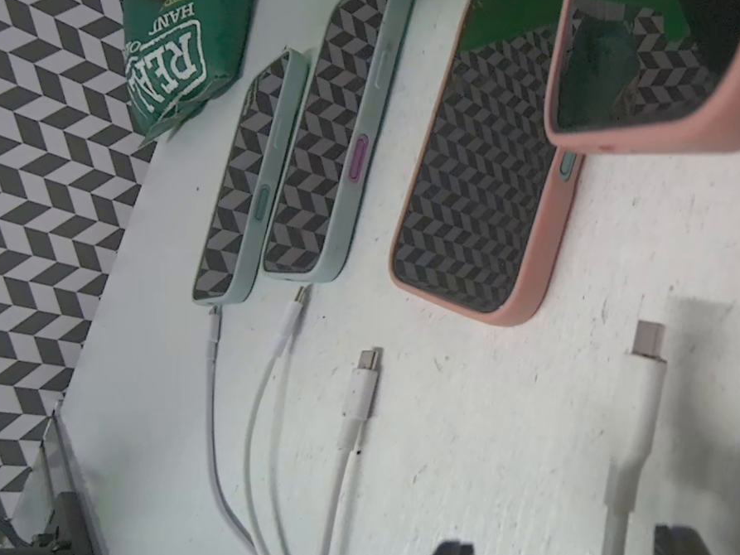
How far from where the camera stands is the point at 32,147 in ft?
2.107

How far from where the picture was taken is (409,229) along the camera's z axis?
0.618ft

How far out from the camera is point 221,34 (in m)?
0.438

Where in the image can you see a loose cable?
(355,398)

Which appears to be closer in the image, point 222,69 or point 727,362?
point 727,362

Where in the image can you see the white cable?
[622,459]

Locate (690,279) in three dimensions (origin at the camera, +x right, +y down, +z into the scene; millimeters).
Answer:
(71, 1, 112)

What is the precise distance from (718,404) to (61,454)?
57.2 cm

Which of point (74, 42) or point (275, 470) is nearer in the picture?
point (275, 470)

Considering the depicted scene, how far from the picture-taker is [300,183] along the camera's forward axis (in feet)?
0.872

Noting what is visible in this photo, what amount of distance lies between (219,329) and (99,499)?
0.165 m

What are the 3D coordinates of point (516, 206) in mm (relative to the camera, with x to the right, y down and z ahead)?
(42, -19, 152)

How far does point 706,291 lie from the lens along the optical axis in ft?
0.355

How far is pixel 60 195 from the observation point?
659mm

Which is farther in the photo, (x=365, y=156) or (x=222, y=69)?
(x=222, y=69)

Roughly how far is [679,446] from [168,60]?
47.5 cm

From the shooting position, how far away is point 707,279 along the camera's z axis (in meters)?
0.109

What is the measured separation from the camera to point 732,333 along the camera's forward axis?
0.102m

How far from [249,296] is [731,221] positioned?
25.4 cm
